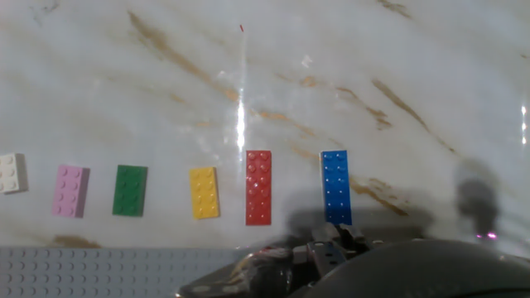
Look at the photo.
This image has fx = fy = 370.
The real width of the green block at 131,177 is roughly 2 cm.
